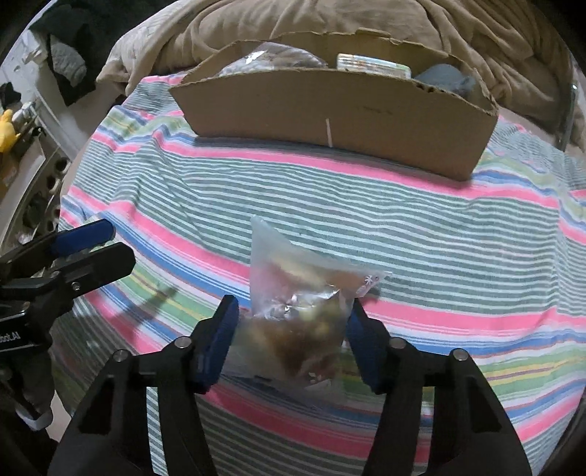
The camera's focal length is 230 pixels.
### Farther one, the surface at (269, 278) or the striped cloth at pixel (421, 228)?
The striped cloth at pixel (421, 228) is further away.

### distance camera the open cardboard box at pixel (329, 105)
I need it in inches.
4.9 inches, roughly.

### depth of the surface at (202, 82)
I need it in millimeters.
Maybe 132 millimeters.

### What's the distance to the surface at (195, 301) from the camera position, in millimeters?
Maybe 133 millimeters.

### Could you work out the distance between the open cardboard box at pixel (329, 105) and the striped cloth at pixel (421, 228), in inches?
They're about 3.8 inches apart.

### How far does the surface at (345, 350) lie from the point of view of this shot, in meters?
Estimated at 0.102 meters.

